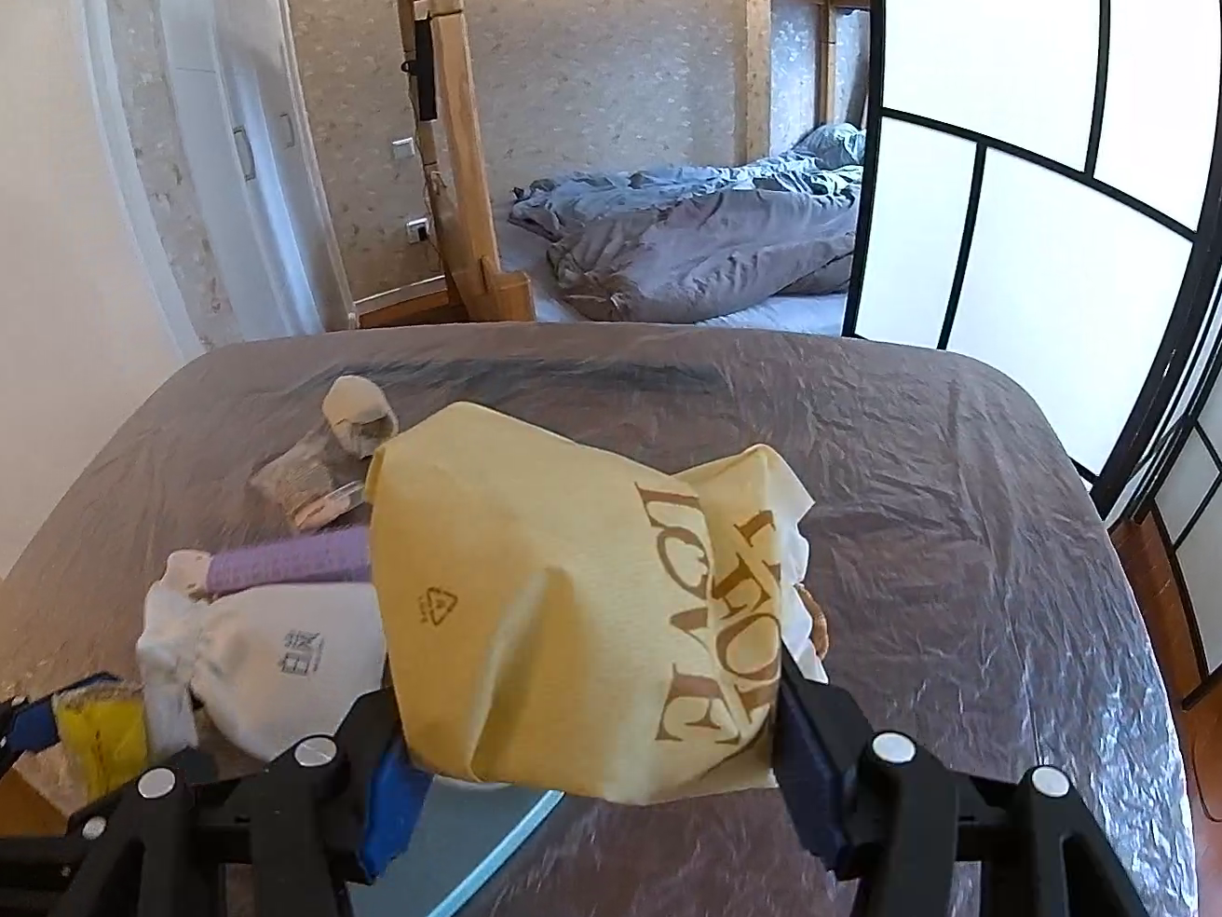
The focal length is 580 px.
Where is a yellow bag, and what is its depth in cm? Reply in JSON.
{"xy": [584, 611], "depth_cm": 8.0}
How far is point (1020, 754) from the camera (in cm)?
15.2
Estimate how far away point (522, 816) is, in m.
0.147
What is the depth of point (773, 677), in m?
0.090
